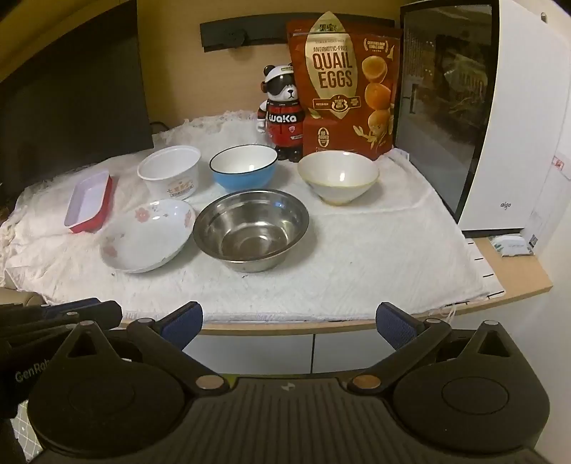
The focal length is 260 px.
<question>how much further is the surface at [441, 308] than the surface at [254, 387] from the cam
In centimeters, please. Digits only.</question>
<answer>26.3</answer>
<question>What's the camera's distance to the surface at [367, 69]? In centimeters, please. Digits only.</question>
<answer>50.2</answer>
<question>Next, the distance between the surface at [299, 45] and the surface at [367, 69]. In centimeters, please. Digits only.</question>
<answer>16.6</answer>
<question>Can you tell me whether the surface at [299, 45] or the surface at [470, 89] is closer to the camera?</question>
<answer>surface at [470, 89]</answer>
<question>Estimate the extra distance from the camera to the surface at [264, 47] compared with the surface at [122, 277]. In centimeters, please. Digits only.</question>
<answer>17.7</answer>
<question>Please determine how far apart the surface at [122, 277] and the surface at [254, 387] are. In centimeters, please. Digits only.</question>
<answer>42.2</answer>
